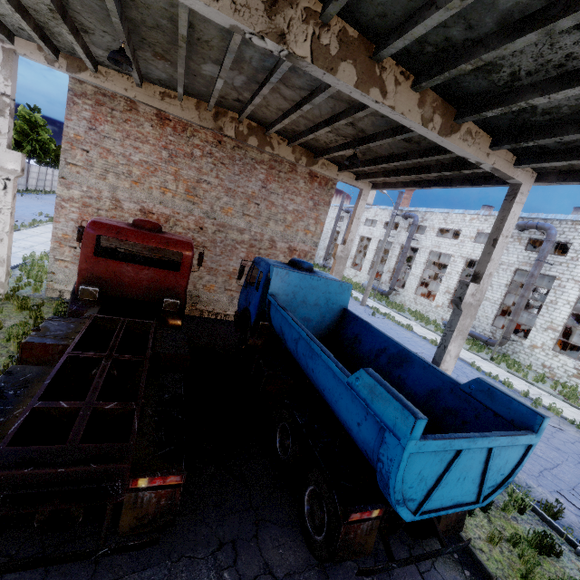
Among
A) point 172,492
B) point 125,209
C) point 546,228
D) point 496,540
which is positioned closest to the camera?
point 172,492

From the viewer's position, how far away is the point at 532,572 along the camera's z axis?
207 inches

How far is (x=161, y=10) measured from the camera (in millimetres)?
5785

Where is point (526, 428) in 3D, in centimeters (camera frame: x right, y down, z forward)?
(369, 216, 453)

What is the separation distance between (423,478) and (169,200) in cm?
1184

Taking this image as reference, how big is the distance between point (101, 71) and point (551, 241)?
2769 cm

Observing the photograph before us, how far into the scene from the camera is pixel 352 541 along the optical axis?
4.20m

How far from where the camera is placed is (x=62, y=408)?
4.11 m

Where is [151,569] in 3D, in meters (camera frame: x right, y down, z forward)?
(-1.88, 3.81, 3.95)

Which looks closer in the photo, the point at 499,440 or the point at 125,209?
the point at 499,440

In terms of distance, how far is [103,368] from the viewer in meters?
5.18

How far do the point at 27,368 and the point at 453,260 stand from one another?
32.1 metres

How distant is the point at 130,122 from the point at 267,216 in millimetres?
6054

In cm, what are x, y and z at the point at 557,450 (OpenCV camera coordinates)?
(965, 579, 1045)

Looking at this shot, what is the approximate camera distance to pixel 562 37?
3.89 m

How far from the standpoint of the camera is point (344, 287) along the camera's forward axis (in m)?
9.41

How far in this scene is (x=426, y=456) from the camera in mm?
3615

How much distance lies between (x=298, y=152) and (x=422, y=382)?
9.96 metres

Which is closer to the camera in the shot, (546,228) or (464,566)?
(464,566)

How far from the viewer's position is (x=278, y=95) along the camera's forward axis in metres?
8.44

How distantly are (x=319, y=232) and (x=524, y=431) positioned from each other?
37.0ft

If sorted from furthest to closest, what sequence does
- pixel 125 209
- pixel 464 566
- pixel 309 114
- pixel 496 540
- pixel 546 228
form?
pixel 546 228, pixel 125 209, pixel 309 114, pixel 496 540, pixel 464 566

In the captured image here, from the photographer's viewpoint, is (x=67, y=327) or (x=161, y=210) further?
(x=161, y=210)
